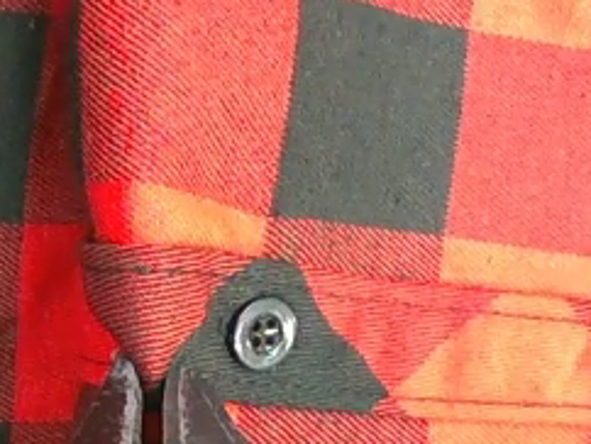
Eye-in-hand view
[INFO] 3D distance between the cloth located at (x=433, y=13) and the button located at (x=264, y=325): 6 centimeters.
